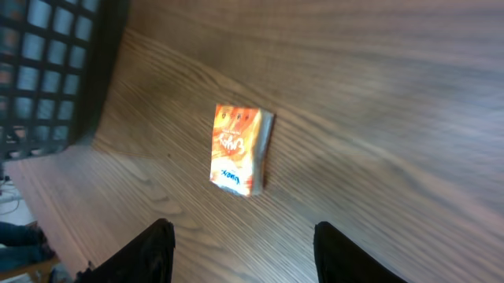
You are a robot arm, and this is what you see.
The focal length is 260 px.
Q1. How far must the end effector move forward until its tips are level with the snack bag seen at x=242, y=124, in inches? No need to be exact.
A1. 5 in

